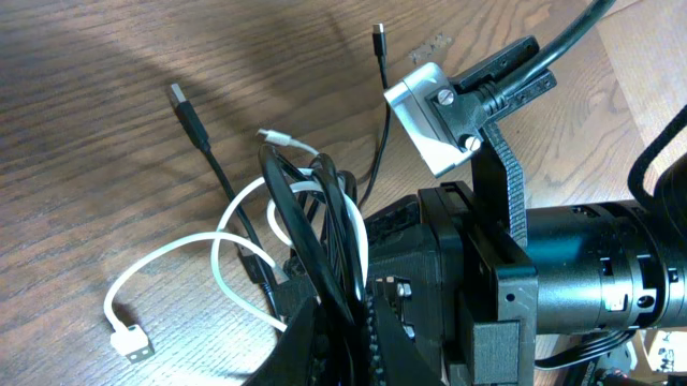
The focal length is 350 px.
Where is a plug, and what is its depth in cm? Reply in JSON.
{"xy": [130, 342], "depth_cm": 19.6}
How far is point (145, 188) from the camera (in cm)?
21.3
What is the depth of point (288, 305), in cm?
16.4
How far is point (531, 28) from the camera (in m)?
0.53
